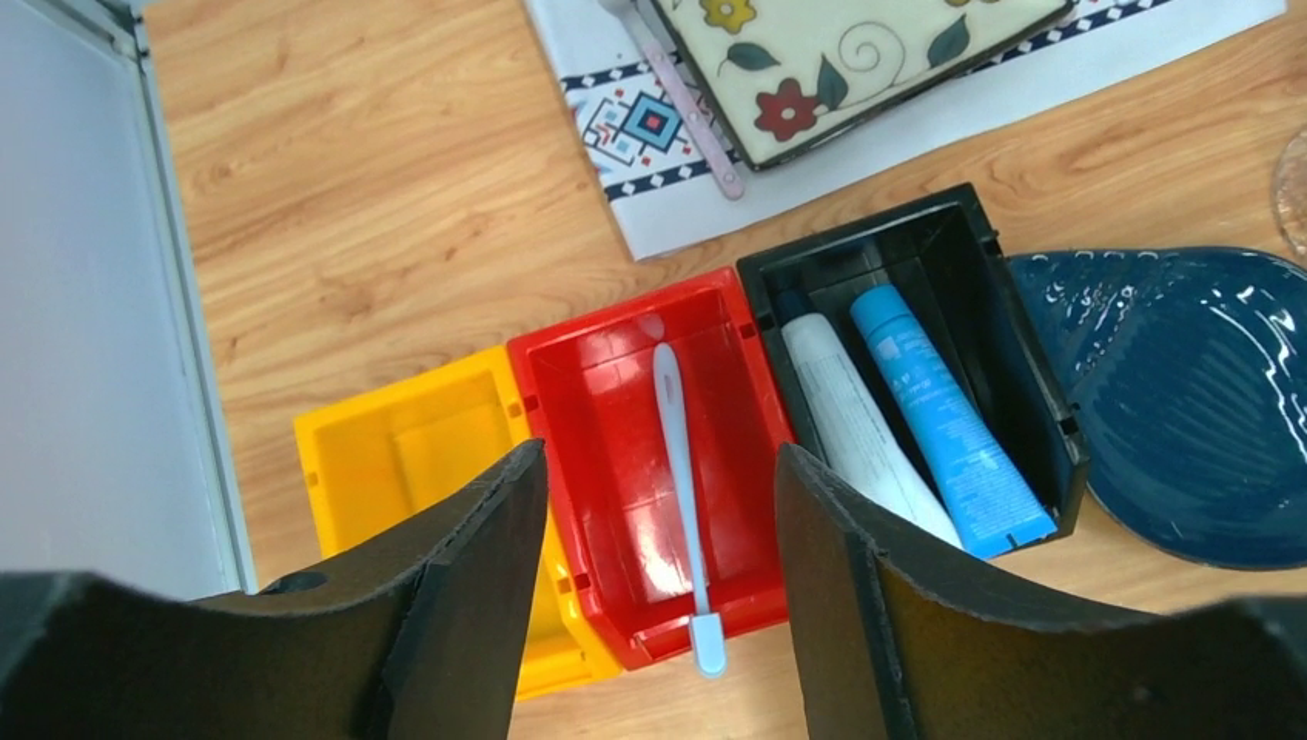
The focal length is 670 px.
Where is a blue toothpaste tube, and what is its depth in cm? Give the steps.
Pixel: (939, 418)
Opposite edges: (852, 304), (1017, 548)
Size in the image = √((1017 - 852)² + (548 - 304)²) = 295 px
Physical size ≈ 14.8 cm
Distance from the camera = focal length × physical size / size in the image = 670 × 14.8 / 295 = 33.6 cm
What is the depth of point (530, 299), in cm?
41.9
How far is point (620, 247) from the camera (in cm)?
41.7
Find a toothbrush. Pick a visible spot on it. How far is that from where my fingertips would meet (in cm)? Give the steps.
Where the fingertips would meet: pixel (659, 454), depth ≈ 14.9 cm
Toothbrush: pixel (680, 494), depth ≈ 35.7 cm
Forward = object depth - fingertip depth = 35.7 - 14.9 = 20.8 cm
Right of the fingertips ≈ 0.9 cm
Down from the fingertips ≈ 4.6 cm
Straight-line distance = √(forward² + right² + down²) = √(20.8² + 0.9² + 4.6²) = 21.3 cm
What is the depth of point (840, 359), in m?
0.35
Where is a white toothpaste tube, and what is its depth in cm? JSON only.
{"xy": [851, 440], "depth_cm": 33.8}
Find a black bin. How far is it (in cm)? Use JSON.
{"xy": [1021, 359], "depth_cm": 31.0}
